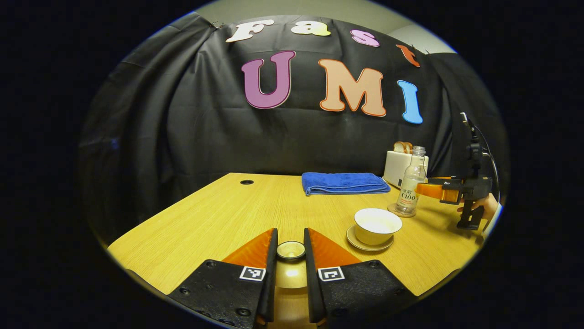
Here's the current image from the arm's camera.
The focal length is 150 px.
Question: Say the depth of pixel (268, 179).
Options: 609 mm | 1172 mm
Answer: 609 mm

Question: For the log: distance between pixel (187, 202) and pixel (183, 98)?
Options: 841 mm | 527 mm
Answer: 527 mm

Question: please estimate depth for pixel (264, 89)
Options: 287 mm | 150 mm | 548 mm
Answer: 548 mm

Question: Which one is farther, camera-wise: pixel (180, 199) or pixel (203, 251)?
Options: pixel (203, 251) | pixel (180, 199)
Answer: pixel (180, 199)

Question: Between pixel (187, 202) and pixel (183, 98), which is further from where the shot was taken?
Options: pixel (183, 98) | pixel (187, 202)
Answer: pixel (183, 98)

